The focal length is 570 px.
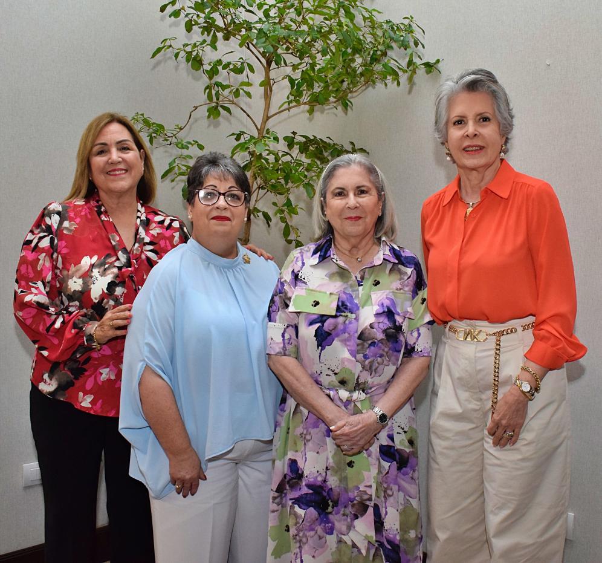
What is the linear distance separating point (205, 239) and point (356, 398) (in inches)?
26.8

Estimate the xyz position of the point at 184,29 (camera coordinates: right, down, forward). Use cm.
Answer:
(-59, -126, 288)

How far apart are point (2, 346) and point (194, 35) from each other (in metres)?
1.76

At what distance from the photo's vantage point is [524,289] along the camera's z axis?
5.21ft

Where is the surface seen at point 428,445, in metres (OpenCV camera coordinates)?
(0.40, 0.51, 1.80)

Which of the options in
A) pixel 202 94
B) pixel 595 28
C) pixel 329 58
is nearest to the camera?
pixel 595 28

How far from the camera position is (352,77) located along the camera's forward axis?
2.60 metres

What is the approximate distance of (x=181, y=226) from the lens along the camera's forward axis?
2143 millimetres

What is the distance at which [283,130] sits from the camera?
3.37 metres

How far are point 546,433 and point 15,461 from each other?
2.22 meters

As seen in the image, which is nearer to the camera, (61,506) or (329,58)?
(61,506)

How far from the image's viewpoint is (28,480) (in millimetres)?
2588

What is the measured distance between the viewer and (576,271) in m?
2.17

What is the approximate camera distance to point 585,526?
7.18 ft

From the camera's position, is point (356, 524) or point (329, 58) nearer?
point (356, 524)

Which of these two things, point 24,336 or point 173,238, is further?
point 24,336

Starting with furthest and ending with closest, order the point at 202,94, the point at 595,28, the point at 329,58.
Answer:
the point at 202,94, the point at 329,58, the point at 595,28

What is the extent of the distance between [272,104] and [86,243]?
1783mm

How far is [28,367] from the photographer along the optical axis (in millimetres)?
2555

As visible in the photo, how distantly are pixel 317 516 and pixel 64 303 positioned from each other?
3.52 feet

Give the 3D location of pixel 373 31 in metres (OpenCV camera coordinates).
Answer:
(0.33, -1.12, 2.58)

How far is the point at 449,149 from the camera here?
1724 mm

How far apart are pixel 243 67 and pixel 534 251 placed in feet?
4.94
